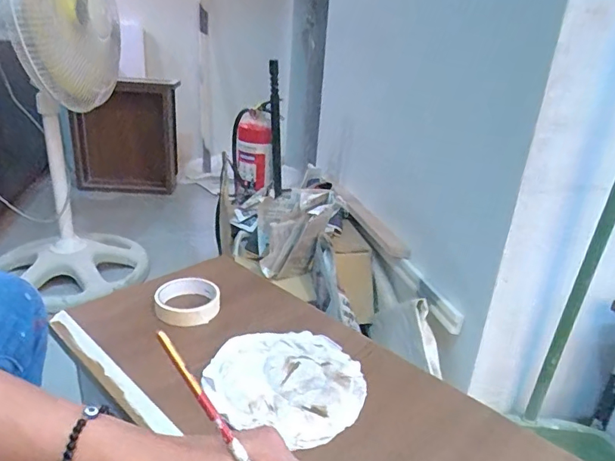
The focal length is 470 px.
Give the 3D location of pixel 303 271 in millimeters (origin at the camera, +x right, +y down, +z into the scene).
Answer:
(-8, 89, 1030)

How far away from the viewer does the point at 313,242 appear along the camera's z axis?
0.98m

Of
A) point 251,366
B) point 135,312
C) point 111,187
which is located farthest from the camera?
point 111,187

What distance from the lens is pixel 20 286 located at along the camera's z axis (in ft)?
1.64

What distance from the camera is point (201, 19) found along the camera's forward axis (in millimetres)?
2075

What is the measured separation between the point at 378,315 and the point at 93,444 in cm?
83.7

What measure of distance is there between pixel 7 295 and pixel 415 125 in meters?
1.04

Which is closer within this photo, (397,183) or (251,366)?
(251,366)

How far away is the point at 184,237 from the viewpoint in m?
1.69

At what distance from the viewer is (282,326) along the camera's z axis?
653mm

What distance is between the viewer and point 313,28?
173.0 cm

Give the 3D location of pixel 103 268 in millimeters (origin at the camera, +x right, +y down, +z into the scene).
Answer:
(-565, 106, 1311)

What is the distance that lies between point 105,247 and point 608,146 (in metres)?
1.26

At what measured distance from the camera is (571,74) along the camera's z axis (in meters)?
0.66

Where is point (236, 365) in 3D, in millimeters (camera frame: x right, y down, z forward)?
(-84, 160, 560)

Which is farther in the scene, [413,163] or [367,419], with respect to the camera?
[413,163]

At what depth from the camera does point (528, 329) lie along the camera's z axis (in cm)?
80.5

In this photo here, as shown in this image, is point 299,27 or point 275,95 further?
point 299,27

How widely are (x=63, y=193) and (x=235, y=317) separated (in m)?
0.87

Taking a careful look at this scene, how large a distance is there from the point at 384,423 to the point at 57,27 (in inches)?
42.19

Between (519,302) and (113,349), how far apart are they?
0.63m

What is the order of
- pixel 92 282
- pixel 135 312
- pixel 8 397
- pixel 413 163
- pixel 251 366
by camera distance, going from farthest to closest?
1. pixel 413 163
2. pixel 92 282
3. pixel 135 312
4. pixel 251 366
5. pixel 8 397

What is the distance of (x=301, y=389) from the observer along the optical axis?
532mm
